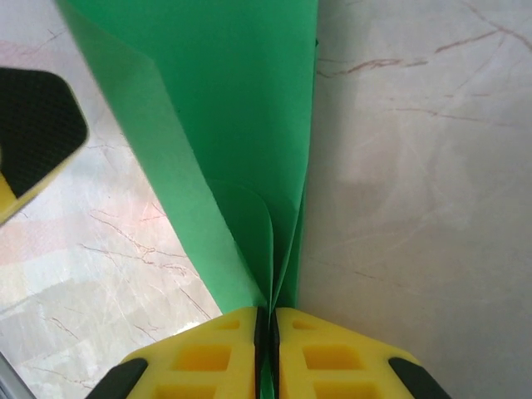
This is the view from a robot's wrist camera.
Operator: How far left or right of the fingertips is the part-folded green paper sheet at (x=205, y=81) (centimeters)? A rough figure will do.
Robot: 2 left
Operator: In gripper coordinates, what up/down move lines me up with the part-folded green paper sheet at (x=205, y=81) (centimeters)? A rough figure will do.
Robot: 6 up
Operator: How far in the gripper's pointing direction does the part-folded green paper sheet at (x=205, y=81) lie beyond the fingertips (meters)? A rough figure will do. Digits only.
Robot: 0.03
